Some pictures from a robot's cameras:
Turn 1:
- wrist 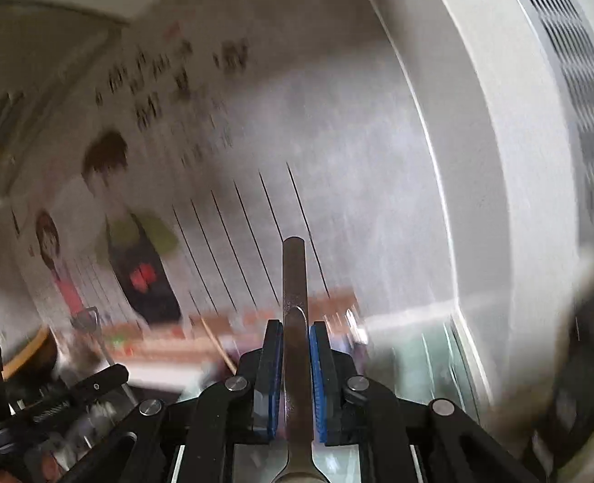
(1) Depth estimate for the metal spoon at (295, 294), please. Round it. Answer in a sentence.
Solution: It's 0.13 metres away.
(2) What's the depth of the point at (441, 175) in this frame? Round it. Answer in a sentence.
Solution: The depth is 0.31 metres.
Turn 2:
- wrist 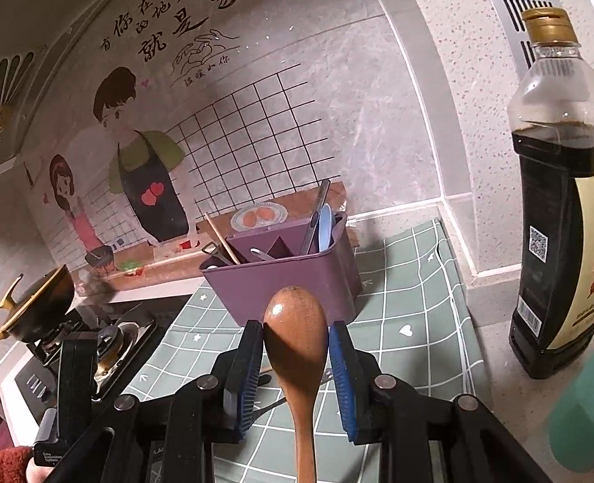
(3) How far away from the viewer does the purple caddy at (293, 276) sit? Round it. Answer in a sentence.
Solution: The purple caddy at (293, 276) sits about 0.29 metres away.
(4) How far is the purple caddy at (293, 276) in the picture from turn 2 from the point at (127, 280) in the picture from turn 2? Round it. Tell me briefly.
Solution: Best guess: 0.65 metres.
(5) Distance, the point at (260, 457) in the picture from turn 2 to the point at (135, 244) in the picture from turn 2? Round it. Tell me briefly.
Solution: About 0.62 metres.
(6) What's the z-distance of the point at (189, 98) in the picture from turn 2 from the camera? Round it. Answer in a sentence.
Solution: It's about 0.41 metres away.
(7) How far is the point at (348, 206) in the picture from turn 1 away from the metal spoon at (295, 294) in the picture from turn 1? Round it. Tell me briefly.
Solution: Roughly 0.24 metres in a straight line.
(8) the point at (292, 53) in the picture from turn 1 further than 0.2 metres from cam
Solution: Yes.
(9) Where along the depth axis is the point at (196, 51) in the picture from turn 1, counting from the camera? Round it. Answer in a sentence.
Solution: Its depth is about 0.33 metres.
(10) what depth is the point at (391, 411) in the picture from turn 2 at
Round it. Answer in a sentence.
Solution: The point at (391, 411) in the picture from turn 2 sits about 0.06 metres away.
